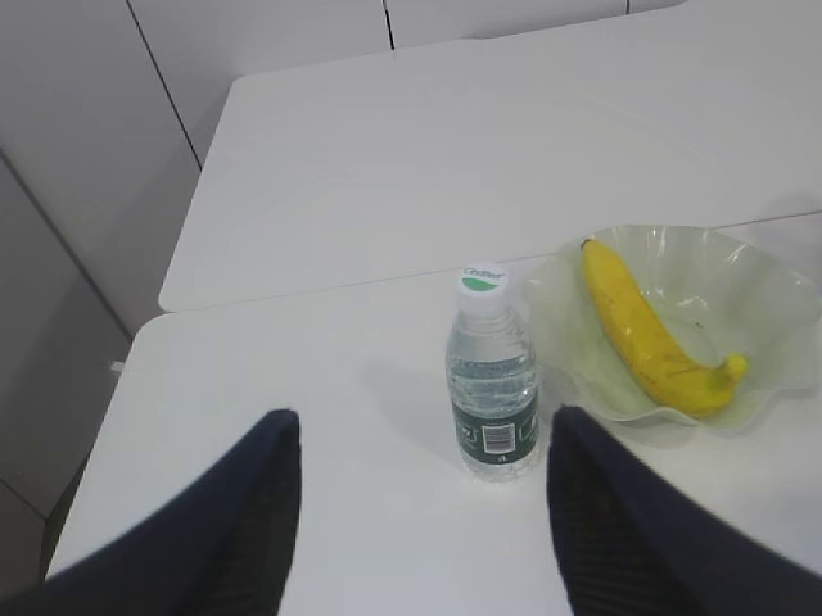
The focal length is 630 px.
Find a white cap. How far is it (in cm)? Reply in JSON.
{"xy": [483, 281], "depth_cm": 35.0}
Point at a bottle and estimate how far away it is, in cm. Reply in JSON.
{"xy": [489, 356], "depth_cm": 37.6}
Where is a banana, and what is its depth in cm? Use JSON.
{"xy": [698, 390], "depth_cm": 42.5}
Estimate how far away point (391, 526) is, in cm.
44.1
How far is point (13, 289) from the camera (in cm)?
116.5
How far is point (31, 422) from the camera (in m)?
1.203
